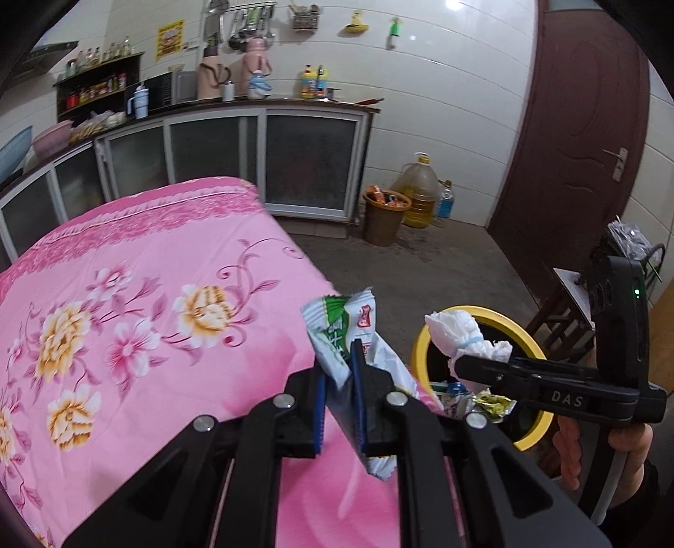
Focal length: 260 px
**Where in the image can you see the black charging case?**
no black charging case in view

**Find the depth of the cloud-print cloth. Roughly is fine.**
cloud-print cloth not found

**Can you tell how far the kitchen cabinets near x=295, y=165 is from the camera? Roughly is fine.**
roughly 119 cm

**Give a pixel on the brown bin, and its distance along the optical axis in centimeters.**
x=383, y=215, 133 cm

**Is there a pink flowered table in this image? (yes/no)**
yes

